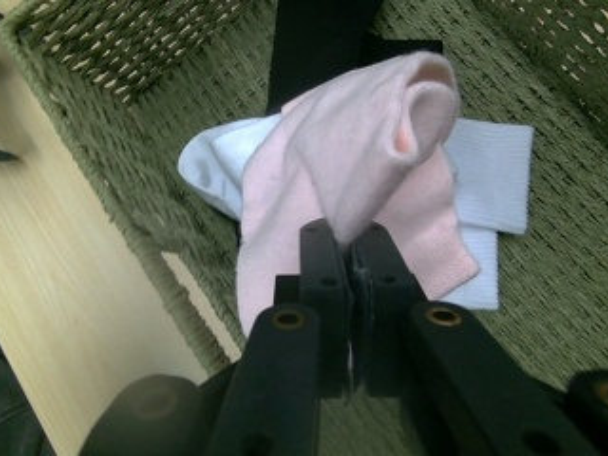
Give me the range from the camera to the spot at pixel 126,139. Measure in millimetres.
270 mm
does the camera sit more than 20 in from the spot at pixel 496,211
no
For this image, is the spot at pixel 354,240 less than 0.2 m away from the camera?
yes
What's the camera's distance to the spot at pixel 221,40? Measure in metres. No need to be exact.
0.32 m
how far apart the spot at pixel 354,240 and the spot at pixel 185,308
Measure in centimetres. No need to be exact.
11 cm
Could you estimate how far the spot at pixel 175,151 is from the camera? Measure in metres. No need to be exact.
0.31 m
